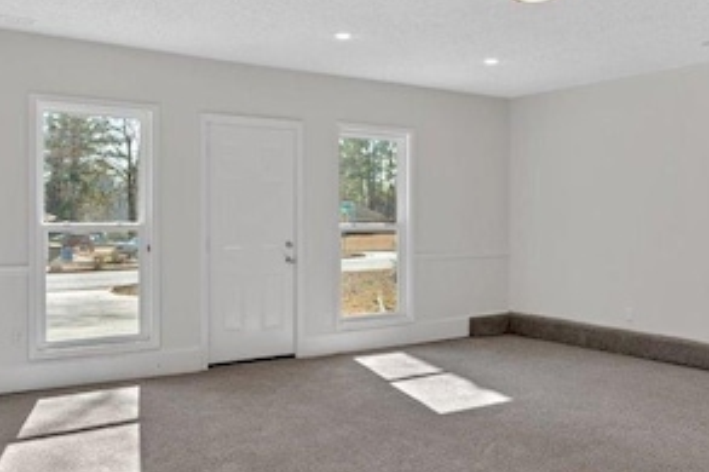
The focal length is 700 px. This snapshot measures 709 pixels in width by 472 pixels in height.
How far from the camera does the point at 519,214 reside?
25.0 ft

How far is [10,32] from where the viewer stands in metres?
5.17

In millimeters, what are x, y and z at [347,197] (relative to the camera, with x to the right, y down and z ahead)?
(-48, -376, 6821)

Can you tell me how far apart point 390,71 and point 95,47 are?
245 centimetres

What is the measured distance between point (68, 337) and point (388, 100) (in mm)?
3550

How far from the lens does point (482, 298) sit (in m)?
7.57

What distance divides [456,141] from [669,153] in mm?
2174

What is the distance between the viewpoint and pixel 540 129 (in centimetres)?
734

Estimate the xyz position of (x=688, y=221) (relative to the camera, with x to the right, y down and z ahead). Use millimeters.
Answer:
(2927, -126, 5908)

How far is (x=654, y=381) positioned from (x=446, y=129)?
3293mm

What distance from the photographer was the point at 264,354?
20.5 feet

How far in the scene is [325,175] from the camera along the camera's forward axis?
6529 millimetres

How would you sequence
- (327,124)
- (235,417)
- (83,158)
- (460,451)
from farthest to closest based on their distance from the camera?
(327,124) > (83,158) > (235,417) > (460,451)

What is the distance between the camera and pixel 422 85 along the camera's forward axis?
7.01 m

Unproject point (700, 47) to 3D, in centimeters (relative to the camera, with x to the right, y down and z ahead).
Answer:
(270, -147, 524)

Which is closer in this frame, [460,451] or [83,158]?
[460,451]

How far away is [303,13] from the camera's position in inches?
179

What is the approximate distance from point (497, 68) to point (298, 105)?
1808 mm

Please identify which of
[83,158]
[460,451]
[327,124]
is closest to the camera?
[460,451]

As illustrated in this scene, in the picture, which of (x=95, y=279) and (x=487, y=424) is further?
(x=95, y=279)

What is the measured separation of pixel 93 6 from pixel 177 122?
140cm

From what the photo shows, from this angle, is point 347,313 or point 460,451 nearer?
point 460,451

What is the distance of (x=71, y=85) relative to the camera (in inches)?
212
